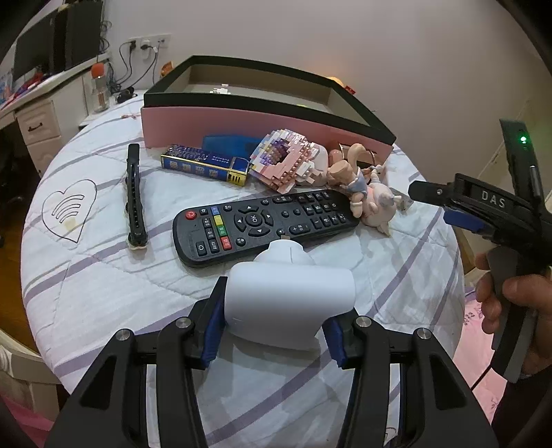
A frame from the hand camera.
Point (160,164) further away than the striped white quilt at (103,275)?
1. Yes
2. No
1.

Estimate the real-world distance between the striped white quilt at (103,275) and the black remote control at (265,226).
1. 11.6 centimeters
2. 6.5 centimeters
1.

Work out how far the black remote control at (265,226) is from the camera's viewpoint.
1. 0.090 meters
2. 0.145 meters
2.

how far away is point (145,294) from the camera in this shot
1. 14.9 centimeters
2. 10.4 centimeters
2.

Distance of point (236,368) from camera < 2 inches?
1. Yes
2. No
2.

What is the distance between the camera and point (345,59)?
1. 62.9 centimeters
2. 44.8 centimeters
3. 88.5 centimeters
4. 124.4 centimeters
3.

